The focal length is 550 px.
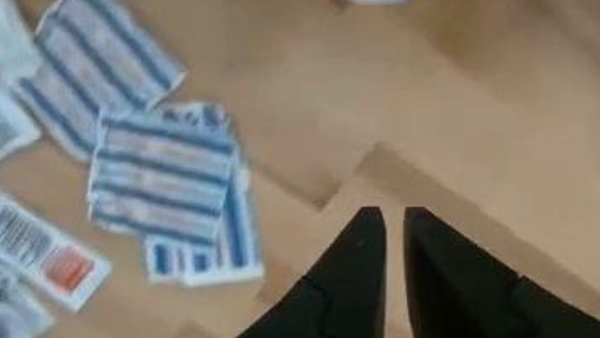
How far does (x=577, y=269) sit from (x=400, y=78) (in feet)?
0.42

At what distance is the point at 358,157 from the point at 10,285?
180 millimetres

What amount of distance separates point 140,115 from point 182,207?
0.05 meters

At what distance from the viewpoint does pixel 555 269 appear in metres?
0.26

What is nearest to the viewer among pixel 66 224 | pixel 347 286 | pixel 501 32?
pixel 347 286

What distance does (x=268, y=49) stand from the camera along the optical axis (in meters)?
0.23

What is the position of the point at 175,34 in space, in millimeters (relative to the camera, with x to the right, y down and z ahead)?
(-52, -57, 237)

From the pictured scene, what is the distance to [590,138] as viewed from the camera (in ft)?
0.76

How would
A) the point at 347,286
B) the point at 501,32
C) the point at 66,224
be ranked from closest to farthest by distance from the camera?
1. the point at 347,286
2. the point at 501,32
3. the point at 66,224

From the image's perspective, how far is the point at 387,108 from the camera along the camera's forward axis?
0.24m

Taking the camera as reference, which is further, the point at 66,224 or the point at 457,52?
the point at 66,224

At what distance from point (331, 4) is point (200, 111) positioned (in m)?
0.07

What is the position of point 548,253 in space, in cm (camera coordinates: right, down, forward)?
(11.9, 4.0, 25.4)

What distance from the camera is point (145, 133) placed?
25.0cm

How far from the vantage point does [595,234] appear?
24.8 centimetres

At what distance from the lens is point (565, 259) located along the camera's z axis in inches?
10.02

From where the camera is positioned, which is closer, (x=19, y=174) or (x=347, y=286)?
(x=347, y=286)

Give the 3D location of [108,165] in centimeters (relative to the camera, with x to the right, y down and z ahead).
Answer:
(-8.5, -0.2, 25.7)

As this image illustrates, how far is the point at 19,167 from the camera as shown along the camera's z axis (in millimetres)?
260

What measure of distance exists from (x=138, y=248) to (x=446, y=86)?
0.16 metres

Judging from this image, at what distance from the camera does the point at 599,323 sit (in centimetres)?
6.0

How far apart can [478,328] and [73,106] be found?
0.731ft

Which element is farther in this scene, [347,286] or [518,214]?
[518,214]
